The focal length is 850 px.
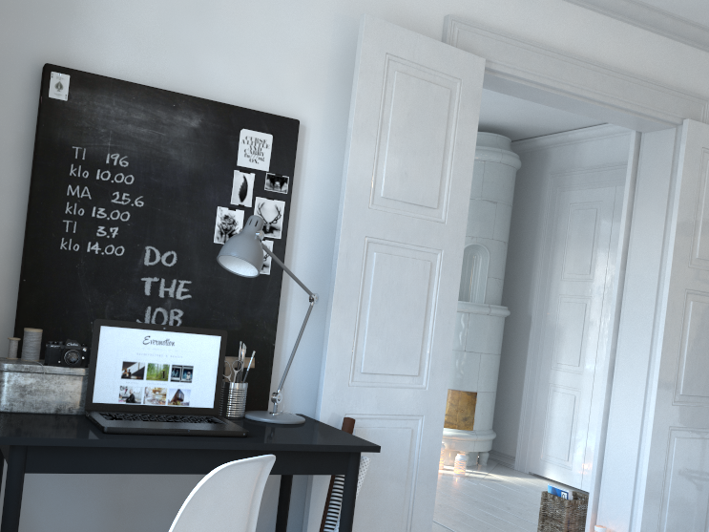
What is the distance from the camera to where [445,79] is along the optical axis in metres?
3.64

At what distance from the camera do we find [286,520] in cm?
320

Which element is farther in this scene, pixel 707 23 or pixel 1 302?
pixel 707 23

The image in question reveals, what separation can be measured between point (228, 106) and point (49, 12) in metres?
0.68

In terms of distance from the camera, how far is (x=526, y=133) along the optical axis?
715cm

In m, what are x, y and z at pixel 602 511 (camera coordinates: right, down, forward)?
(1.35, 1.33, 4.49)

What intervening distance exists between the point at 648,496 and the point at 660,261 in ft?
3.99

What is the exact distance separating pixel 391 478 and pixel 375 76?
165 cm

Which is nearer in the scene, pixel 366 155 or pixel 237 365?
pixel 237 365

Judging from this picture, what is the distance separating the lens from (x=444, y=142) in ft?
11.9

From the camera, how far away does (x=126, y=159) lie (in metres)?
3.08

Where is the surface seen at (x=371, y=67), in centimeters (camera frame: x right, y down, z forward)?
(7, -78, 340)

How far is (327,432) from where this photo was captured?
2.92m

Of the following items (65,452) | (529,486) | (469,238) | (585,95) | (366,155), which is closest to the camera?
(65,452)

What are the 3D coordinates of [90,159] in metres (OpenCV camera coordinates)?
(-0.93, -0.37, 3.02)

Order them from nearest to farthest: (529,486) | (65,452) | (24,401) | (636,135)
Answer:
(65,452), (24,401), (636,135), (529,486)

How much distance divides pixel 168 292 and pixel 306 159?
2.59 ft

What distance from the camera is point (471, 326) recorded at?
22.2 ft

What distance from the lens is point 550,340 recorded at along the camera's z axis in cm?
681

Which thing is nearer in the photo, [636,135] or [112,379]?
[112,379]

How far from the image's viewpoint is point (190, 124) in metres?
3.19

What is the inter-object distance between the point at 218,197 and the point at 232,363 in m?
0.63

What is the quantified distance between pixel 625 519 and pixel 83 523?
2756 mm
